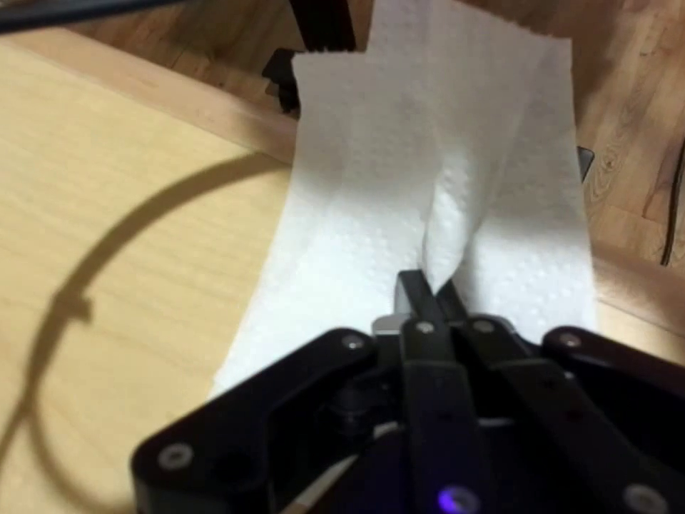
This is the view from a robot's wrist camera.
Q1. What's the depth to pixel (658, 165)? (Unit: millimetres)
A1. 988 millimetres

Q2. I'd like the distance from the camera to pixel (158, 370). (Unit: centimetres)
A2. 19.0 centimetres

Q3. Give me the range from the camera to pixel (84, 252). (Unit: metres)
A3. 0.211 metres

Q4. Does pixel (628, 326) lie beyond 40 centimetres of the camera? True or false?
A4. False

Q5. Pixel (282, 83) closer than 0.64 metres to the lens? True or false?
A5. False

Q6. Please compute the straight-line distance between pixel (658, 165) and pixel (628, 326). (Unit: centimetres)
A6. 97.7 centimetres

